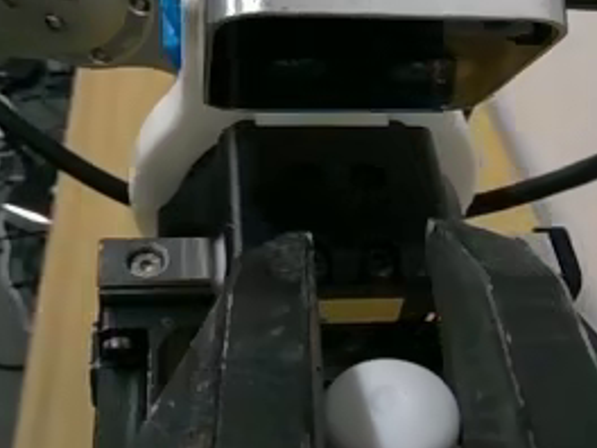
the spot at 349,145 distance from lens: 130 millimetres
deeper object, the spot at 430,216 vs the spot at 439,295: the spot at 430,216
the spot at 412,130 depth estimate: 133 millimetres
